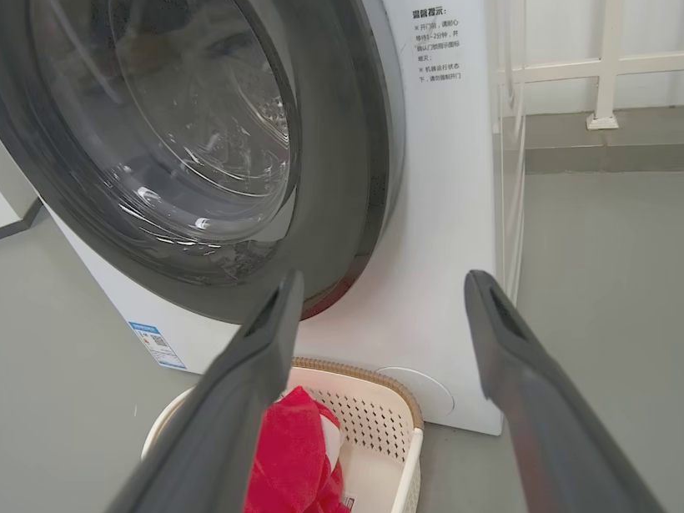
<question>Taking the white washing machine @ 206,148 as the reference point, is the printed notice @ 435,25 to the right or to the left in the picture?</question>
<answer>right</answer>
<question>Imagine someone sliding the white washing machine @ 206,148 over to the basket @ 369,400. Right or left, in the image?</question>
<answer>right</answer>
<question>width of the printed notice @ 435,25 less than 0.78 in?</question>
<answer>no</answer>
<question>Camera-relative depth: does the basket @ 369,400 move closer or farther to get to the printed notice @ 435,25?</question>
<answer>closer</answer>
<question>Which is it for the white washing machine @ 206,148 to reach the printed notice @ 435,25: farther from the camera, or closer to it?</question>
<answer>closer</answer>
